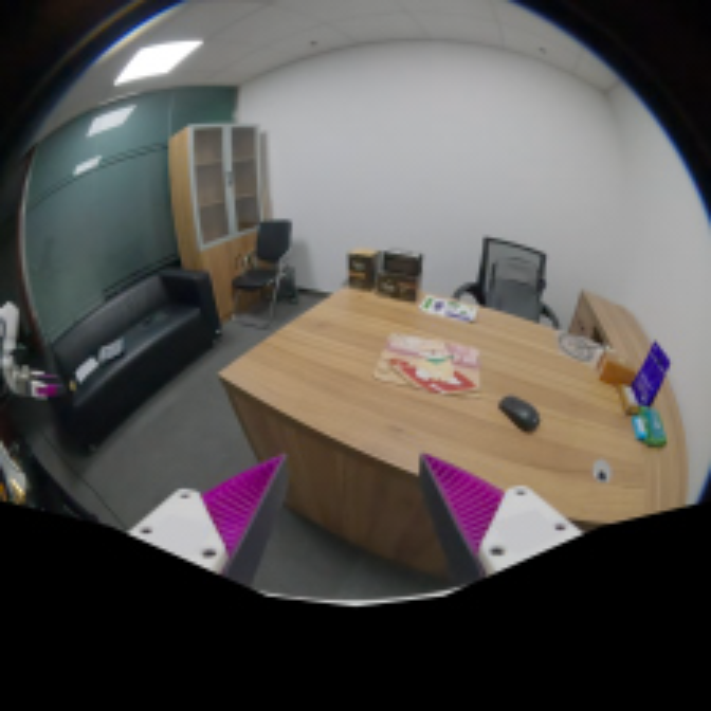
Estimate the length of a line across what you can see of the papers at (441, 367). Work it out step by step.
Physical size: about 25.6 cm
Endpoints: (381, 357), (478, 373)
Size in pixels = sqrt((478 - 381)^2 + (373 - 357)^2) = 98 px
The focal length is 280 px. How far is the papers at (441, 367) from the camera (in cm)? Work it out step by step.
Depth = focal length * physical size / size in pixels = 280 * 25.6 / 98 = 73.1 cm
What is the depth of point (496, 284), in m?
1.382
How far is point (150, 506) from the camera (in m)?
0.944
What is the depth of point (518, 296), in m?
1.323
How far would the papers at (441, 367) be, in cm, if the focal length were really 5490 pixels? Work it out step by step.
Depth = focal length * physical size / size in pixels = 5490 * 25.6 / 98 = 1434.1 cm
